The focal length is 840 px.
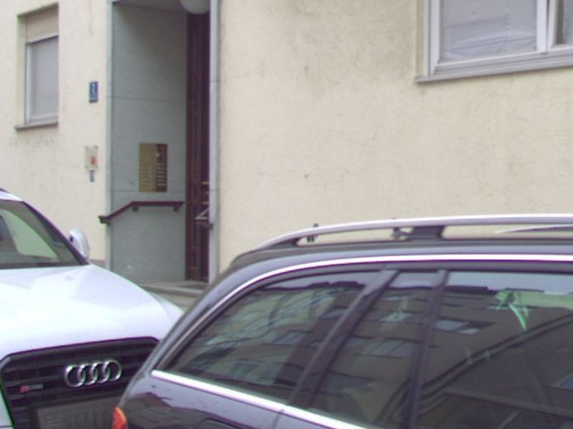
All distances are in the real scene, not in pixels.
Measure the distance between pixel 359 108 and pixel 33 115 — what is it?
21.1 ft

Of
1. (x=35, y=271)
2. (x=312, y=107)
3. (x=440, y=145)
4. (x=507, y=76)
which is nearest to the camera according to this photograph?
(x=35, y=271)

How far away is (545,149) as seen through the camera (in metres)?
5.87

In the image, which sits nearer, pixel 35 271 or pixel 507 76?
pixel 35 271

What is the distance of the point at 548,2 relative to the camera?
19.6 feet

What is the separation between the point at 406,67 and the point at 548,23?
1.28 meters

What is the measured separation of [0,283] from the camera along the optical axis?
4.52m

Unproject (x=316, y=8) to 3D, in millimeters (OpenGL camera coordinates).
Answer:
(287, 1824, -7638)

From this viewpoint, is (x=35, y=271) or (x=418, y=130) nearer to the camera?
(x=35, y=271)

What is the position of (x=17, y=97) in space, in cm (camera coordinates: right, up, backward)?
(-367, 158, -1212)

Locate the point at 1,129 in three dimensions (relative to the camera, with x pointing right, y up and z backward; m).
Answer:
(-3.98, 1.19, -12.46)

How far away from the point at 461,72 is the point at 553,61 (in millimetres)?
840

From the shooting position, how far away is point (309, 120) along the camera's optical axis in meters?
7.72

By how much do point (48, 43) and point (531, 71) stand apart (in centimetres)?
795

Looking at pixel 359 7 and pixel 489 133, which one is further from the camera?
pixel 359 7

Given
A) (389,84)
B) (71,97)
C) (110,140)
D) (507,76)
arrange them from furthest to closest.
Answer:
1. (71,97)
2. (110,140)
3. (389,84)
4. (507,76)

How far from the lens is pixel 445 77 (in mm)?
6501

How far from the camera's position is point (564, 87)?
226 inches

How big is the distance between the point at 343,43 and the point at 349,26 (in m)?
0.16

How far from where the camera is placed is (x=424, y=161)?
6.70 m

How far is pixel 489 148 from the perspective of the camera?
20.4ft

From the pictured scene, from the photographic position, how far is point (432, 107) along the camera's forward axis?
6610mm

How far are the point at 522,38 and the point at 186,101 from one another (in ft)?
17.5
